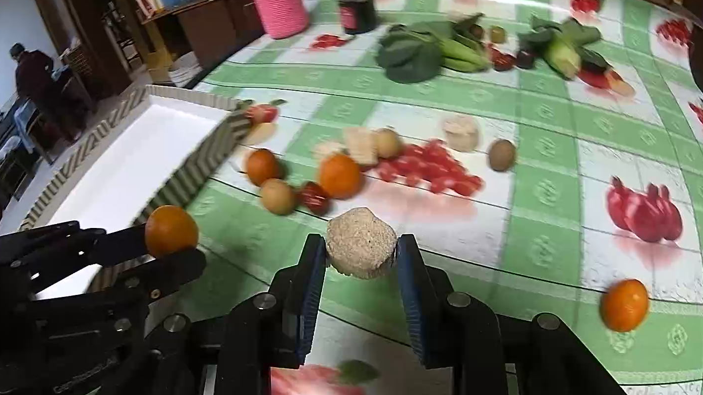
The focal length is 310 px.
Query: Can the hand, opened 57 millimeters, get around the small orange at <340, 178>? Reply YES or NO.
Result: YES
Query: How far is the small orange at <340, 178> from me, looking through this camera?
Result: 20.9 centimeters
